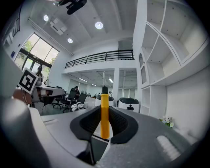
how much farther pixel <142, 113> is than the screwdriver seen at <104, 112>: 487 mm
pixel <68, 103> distance from the screwdriver seen at <104, 112>: 2384 mm
camera-to-pixel <151, 83> distance: 438 mm
pixel <148, 63> camera range: 499 mm
camera range to pixel <68, 103>: 1723 mm
far object pixel <109, 101> vs pixel <78, 71>: pixel <78, 71>
point-to-point distance pixel <148, 63>–pixel <78, 71>: 3548 mm
